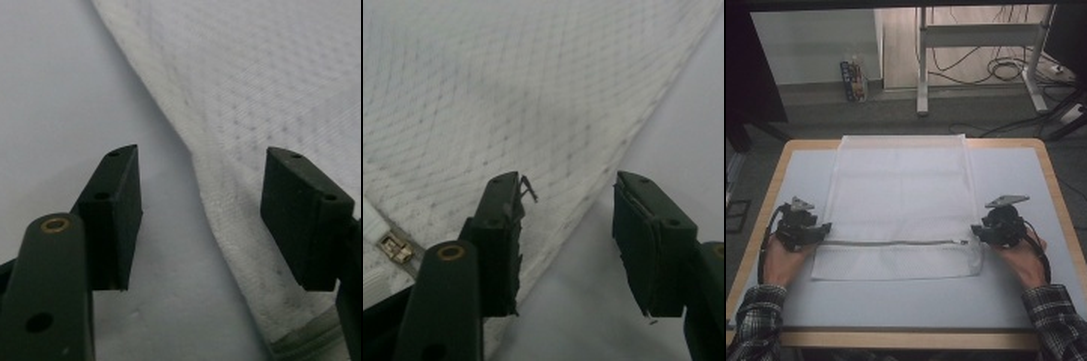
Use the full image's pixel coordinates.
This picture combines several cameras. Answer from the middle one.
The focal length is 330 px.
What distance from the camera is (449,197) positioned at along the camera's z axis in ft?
0.401

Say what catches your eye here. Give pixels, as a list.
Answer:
- mesh bag (447, 98)

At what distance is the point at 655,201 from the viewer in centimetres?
8.3

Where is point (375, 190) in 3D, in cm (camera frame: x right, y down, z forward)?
(-6.5, 0.4, 12.5)

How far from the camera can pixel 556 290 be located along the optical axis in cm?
10.8

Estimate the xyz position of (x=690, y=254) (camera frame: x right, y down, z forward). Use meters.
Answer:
(0.032, 0.016, 0.072)

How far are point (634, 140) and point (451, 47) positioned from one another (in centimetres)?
10.4

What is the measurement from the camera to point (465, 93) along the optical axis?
0.152 metres

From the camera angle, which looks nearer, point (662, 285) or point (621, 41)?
point (662, 285)

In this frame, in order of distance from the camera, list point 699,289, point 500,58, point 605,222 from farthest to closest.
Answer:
point 500,58, point 605,222, point 699,289

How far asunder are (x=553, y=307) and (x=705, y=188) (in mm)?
80

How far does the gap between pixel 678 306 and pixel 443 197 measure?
8.6 centimetres

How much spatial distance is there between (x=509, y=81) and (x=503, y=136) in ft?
0.095

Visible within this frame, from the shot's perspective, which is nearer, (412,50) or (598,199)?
(598,199)

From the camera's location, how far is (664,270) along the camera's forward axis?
73 millimetres

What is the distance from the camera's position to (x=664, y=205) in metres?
0.080

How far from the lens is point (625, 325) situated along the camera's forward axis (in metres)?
0.116

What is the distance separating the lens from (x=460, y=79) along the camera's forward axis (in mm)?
157
